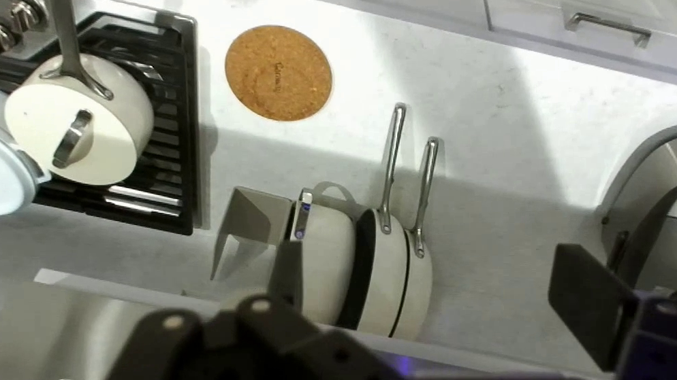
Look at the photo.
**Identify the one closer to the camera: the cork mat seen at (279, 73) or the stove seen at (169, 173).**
cork mat

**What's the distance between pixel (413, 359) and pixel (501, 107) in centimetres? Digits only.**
54.7

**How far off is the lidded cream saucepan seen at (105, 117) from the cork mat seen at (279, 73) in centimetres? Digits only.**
28.1

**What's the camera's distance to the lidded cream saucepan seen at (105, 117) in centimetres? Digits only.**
74.6

